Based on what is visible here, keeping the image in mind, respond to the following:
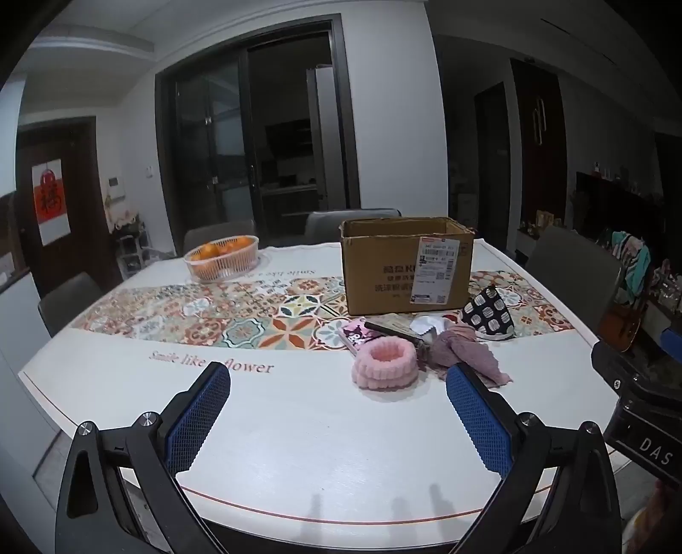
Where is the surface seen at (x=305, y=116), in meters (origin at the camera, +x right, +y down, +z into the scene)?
(-0.451, -2.448, 3.095)

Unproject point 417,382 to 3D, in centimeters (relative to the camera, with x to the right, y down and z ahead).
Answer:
(10.6, 12.3, 32.5)

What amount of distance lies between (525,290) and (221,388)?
0.63m

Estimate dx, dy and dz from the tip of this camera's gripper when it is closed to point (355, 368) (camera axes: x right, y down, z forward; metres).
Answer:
(0.023, 0.066, 0.194)

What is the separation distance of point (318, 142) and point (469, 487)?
1.98m

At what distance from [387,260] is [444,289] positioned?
0.12 m

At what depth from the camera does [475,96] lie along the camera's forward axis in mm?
2547

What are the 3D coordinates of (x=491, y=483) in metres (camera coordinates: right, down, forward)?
(0.155, 0.196, 0.175)

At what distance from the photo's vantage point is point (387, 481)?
20.6 cm

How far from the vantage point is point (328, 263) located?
75.0cm

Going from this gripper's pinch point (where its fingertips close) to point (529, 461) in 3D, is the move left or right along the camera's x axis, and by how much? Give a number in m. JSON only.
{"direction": "right", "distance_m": 0.053}

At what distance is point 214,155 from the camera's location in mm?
1651

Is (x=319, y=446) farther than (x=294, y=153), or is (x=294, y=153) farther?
(x=294, y=153)

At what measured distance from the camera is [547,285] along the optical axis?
0.55 metres

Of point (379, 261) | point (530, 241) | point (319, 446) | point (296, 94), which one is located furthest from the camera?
point (296, 94)

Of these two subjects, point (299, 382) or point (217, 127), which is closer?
point (299, 382)

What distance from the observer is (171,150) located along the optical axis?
1.60 meters

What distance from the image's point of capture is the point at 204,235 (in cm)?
99.9

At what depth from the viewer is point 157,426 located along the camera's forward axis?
0.06 m

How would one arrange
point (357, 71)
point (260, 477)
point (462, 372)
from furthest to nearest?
1. point (357, 71)
2. point (260, 477)
3. point (462, 372)

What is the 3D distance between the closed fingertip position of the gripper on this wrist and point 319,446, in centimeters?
18.6

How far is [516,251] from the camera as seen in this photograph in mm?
2336

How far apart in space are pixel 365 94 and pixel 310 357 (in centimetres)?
161.2

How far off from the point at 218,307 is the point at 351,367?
36.8cm

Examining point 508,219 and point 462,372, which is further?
point 508,219

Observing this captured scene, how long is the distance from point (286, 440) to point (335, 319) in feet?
0.85

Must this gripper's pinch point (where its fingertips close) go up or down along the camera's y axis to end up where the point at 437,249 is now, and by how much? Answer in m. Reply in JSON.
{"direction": "up", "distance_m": 0.103}
